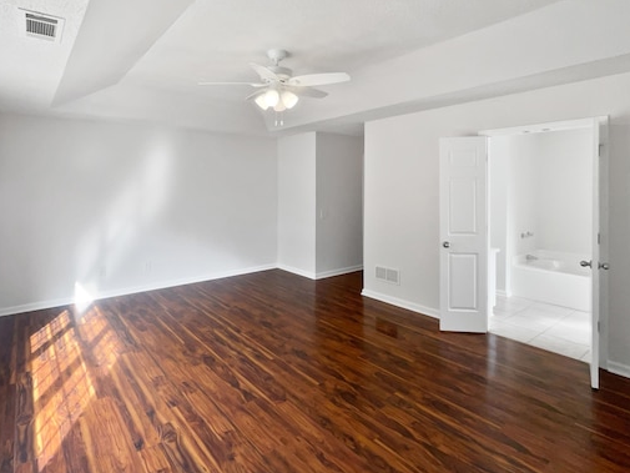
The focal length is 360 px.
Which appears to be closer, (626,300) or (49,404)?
(49,404)

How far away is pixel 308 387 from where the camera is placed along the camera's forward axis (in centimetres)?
291

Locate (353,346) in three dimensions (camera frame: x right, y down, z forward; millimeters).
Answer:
(365, 1078, 3683)

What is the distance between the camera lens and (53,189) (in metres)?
4.44

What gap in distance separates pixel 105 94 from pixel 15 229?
2045 mm

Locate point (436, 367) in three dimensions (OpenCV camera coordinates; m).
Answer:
(1.04, 1.14, 3.33)

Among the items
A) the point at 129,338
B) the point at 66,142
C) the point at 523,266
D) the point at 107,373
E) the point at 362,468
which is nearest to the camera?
the point at 362,468

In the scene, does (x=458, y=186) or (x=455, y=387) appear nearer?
(x=455, y=387)

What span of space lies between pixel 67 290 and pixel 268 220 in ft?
11.2

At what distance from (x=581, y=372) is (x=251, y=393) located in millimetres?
2807

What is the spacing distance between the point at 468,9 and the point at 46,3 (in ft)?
8.68

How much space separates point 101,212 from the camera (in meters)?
4.85

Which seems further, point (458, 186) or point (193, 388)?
point (458, 186)

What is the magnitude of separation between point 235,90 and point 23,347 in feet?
12.2

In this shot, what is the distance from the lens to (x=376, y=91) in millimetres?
4063

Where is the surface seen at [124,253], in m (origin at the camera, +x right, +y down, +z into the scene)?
(-2.84, 0.25, 5.11)

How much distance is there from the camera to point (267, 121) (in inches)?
232

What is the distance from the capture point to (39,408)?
247 cm

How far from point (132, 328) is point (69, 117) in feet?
9.56

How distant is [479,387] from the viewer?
9.94 ft

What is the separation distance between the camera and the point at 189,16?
2.51 meters

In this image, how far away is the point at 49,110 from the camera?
13.1 ft

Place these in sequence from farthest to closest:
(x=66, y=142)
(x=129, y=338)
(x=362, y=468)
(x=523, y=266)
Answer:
(x=523, y=266) > (x=66, y=142) > (x=129, y=338) > (x=362, y=468)
